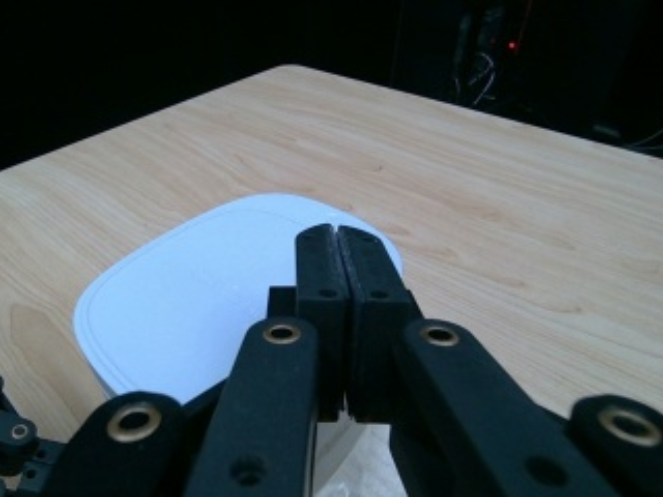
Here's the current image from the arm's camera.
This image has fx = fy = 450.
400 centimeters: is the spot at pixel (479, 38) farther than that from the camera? no
